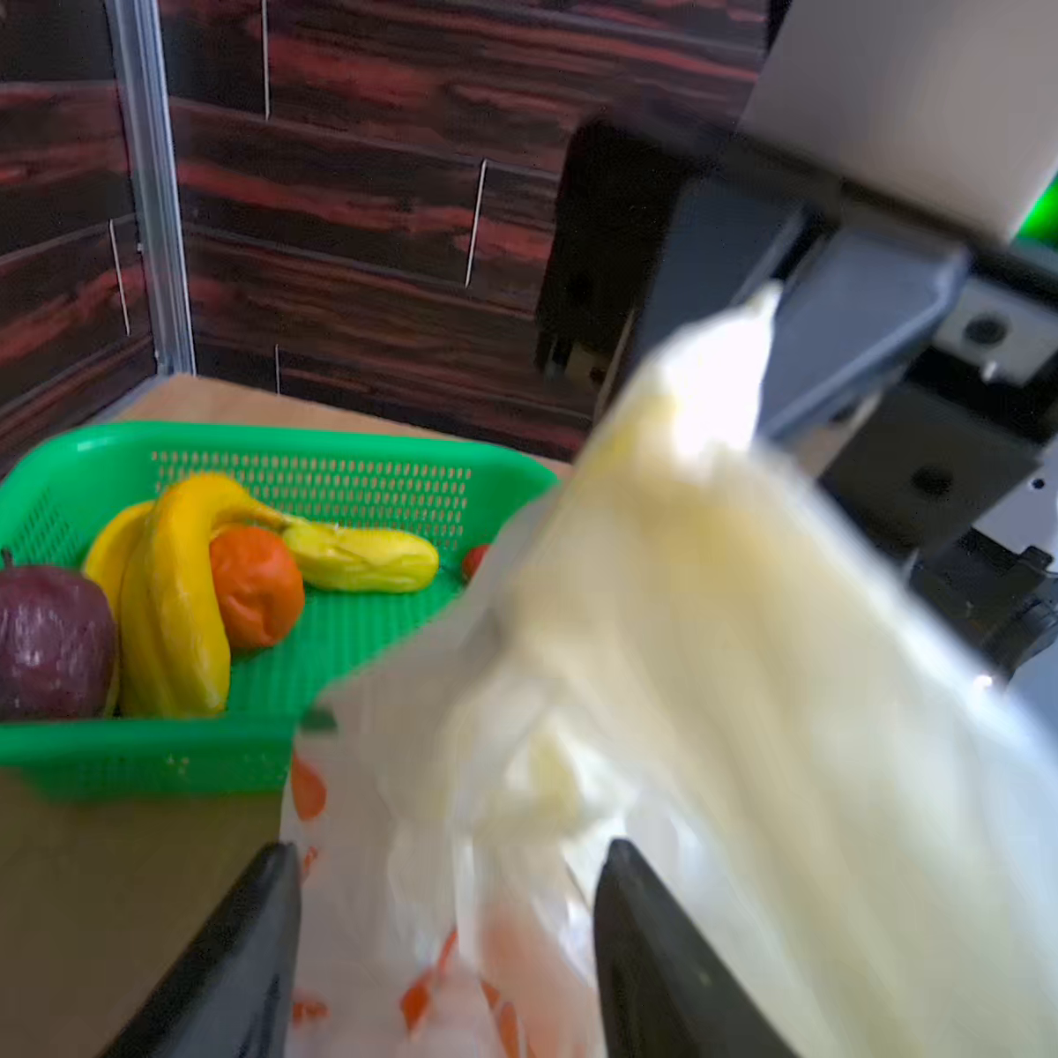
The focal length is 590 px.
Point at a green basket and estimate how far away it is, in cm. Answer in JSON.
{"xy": [448, 490], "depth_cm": 47.6}
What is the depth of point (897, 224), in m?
0.096
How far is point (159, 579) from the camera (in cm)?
31.2
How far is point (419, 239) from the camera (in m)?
0.628
